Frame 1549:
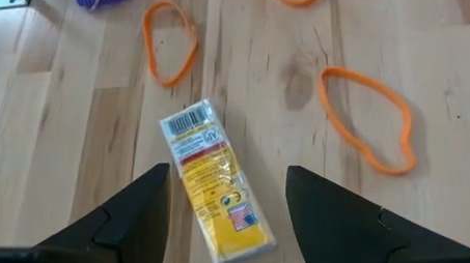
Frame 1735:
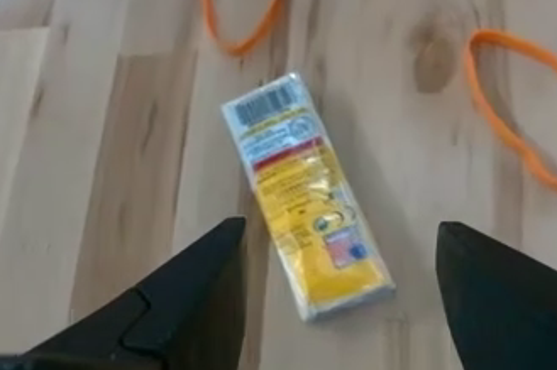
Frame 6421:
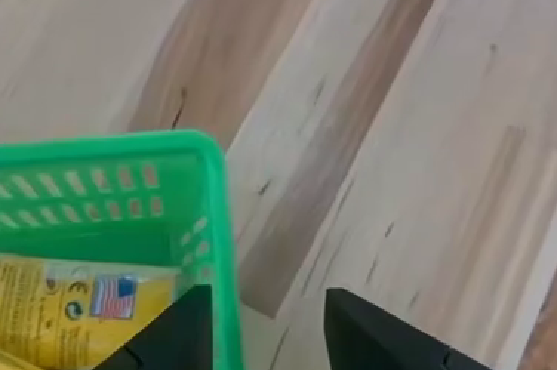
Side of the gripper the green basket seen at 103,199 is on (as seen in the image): left
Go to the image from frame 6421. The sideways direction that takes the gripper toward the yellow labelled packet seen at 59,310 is left.
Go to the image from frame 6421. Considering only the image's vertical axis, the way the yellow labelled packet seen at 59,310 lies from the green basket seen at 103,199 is down.
